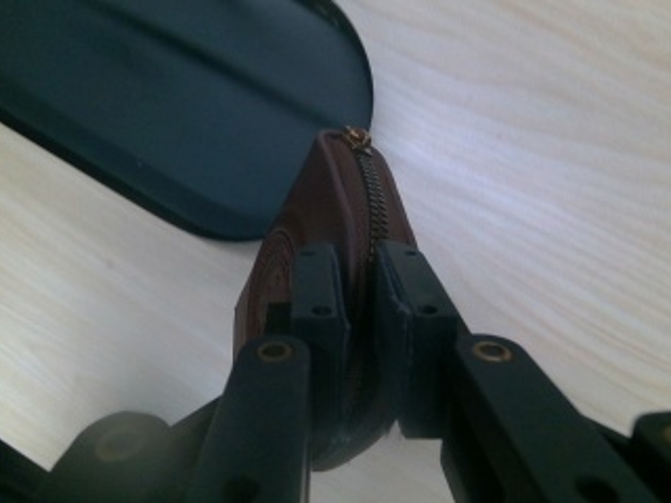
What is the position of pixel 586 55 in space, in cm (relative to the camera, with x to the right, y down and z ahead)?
(13.8, -10.8, 25.6)

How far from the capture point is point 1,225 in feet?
0.960

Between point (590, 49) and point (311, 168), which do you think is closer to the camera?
point (311, 168)

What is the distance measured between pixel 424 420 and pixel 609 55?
259 millimetres

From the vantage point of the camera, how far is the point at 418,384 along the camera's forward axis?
0.260 ft

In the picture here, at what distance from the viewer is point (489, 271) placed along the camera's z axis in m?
0.270

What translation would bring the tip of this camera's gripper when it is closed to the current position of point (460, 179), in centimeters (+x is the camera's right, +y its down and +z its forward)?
(6.8, -4.8, 15.4)

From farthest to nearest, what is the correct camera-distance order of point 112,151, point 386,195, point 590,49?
point 112,151, point 590,49, point 386,195

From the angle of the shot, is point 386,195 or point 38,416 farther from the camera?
point 38,416

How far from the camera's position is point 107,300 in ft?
0.953

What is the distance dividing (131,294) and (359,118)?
0.182 m

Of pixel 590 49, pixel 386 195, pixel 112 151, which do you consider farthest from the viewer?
pixel 112 151

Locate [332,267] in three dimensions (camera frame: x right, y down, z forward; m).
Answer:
(-0.001, 0.003, 0.100)

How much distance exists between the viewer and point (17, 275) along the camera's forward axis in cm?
29.4

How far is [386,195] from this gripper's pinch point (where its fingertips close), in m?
0.059

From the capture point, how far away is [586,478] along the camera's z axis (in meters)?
0.048

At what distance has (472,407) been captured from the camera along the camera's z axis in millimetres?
64

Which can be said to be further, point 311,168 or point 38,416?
point 38,416

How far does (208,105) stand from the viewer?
0.273 meters

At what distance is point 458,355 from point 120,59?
288 mm

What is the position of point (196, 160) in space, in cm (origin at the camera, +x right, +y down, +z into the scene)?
(-8.6, -5.6, 27.7)

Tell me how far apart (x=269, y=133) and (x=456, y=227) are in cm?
12.3

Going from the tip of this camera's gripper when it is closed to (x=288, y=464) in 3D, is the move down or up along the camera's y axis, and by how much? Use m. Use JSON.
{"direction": "down", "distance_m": 0.017}

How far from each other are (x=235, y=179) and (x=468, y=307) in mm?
159

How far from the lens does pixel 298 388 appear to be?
0.205ft

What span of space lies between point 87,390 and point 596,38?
377 millimetres

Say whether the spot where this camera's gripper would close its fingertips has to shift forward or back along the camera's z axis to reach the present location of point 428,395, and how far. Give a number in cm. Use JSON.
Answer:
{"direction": "back", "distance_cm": 3.3}
